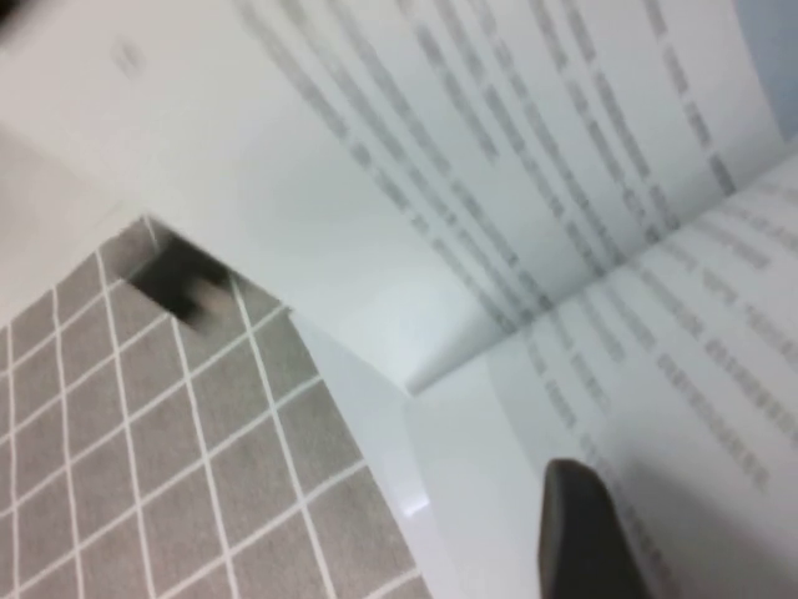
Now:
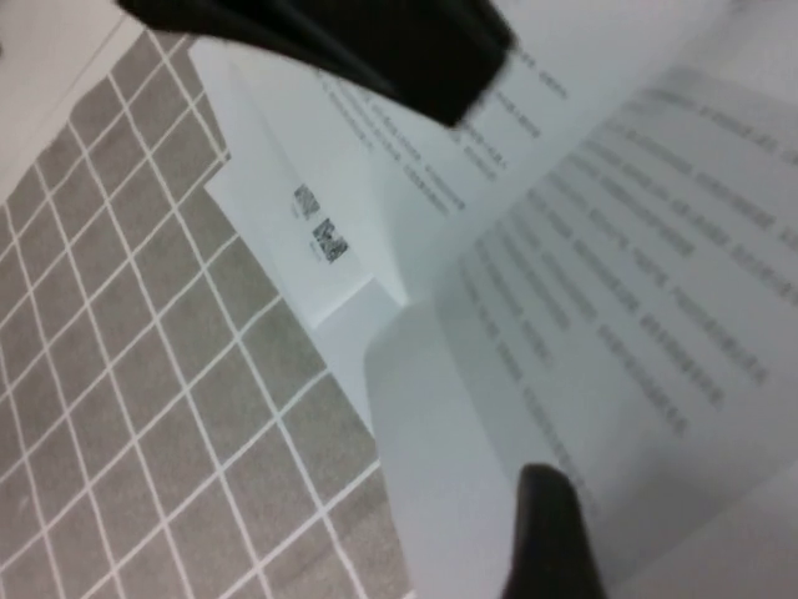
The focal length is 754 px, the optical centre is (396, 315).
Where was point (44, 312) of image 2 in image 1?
[83, 425]
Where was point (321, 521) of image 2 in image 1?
out of view
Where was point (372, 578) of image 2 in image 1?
out of view
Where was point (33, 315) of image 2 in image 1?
[70, 425]
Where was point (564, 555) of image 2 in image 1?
on the gripper
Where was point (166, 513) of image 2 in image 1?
out of view
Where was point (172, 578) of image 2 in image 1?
out of view
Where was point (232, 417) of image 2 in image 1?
out of view
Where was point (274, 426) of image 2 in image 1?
out of view
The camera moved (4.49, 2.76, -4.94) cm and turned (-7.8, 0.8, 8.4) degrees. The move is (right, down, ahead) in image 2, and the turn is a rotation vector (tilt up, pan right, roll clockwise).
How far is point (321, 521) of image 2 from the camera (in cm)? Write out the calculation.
Same point in image 1: out of view, so can't triangulate
Depth by eye ≈ 30.1 cm
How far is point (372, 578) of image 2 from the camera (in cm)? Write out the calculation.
Same point in image 1: out of view, so can't triangulate
Depth by eye ≈ 28.2 cm
